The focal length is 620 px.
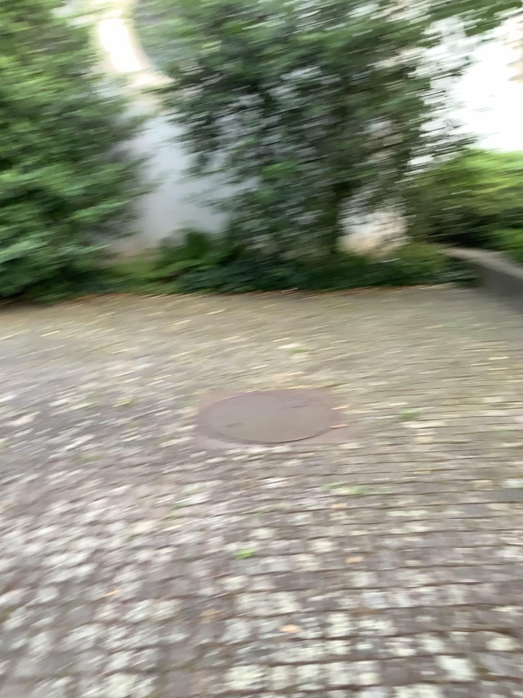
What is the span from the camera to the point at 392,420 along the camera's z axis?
3.64 meters

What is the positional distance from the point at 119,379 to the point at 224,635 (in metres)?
2.79

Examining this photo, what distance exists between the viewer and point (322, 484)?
2.93 m

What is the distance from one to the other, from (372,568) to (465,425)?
1428 mm

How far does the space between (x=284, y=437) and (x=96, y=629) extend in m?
1.62

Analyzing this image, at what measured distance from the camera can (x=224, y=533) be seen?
256cm

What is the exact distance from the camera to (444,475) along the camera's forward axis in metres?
2.94

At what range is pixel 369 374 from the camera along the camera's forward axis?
4472 millimetres

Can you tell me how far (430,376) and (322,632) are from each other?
264 centimetres

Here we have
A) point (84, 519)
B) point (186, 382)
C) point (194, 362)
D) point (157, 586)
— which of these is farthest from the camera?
point (194, 362)

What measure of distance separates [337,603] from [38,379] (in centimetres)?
319

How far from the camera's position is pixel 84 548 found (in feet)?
8.17

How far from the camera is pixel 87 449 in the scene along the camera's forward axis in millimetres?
3404

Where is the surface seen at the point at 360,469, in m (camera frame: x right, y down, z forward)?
(0.49, 0.59, 3.05)

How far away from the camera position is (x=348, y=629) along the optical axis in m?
2.01

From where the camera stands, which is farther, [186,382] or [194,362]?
[194,362]

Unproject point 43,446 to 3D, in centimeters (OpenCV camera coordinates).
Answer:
(-122, 55, 346)

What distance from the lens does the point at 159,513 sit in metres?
2.73

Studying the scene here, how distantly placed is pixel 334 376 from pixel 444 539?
2080 millimetres

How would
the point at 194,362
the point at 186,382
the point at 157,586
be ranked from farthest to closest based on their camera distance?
the point at 194,362
the point at 186,382
the point at 157,586

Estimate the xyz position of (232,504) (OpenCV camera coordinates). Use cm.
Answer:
(-13, 70, 277)

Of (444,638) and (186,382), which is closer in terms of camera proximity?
(444,638)
